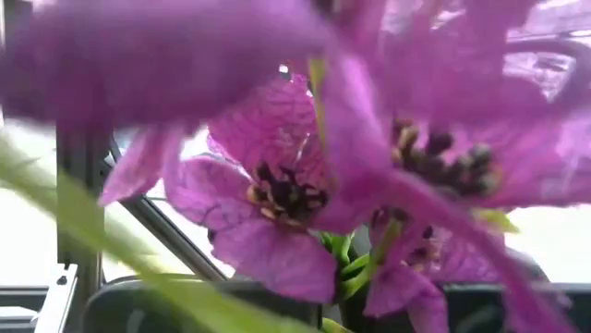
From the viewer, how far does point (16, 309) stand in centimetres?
37.1

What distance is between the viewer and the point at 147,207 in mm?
345

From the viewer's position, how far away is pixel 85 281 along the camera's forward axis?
1.154 ft

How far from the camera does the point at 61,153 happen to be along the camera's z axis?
30.3 cm

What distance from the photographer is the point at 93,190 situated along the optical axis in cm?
31.8

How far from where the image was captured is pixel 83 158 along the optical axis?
30.7cm

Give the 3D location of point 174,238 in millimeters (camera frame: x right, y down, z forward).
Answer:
(-148, 85, 363)

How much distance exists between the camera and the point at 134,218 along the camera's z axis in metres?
0.356

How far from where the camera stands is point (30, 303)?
1.252 ft

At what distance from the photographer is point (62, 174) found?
305mm
